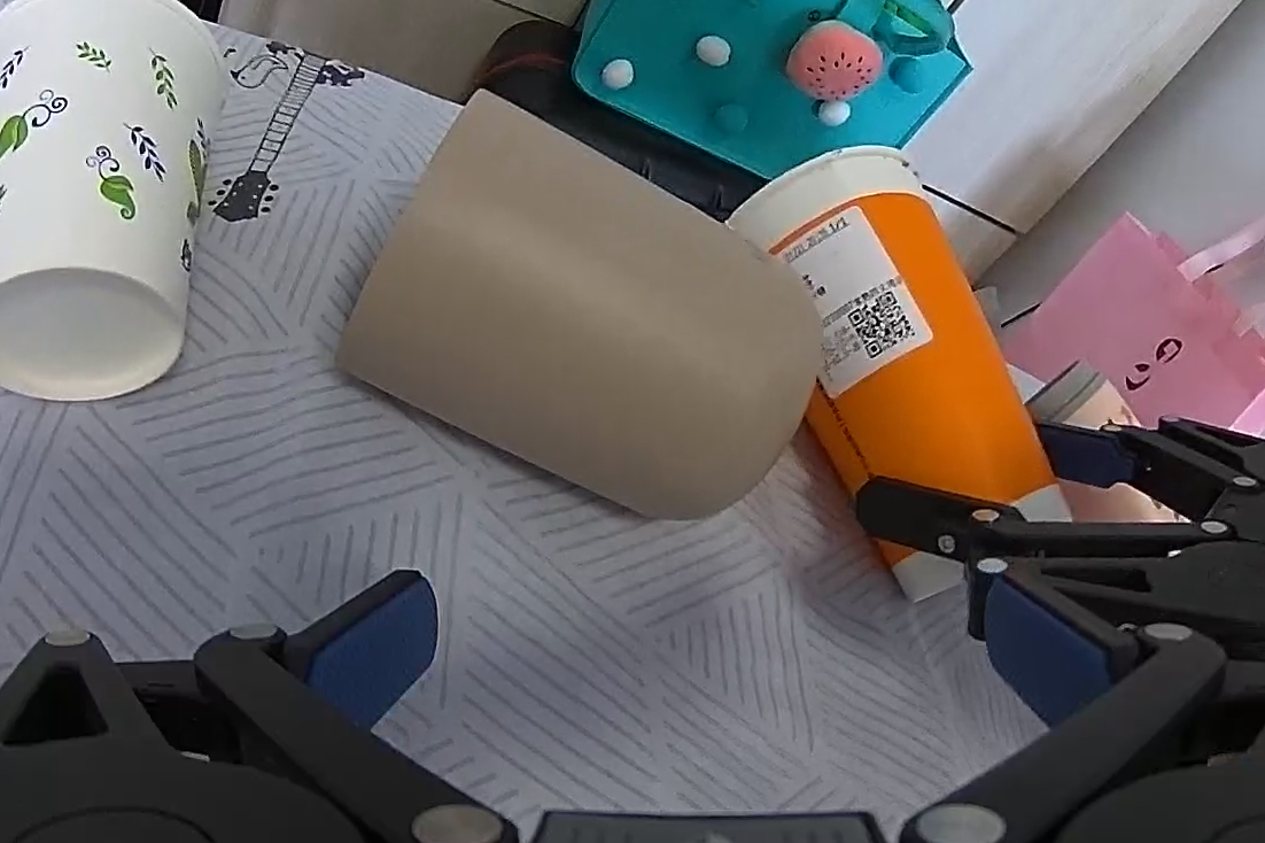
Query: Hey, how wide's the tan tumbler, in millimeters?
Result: approximately 71 mm
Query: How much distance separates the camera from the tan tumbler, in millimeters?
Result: approximately 179 mm
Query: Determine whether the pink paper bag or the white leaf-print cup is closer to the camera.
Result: the white leaf-print cup
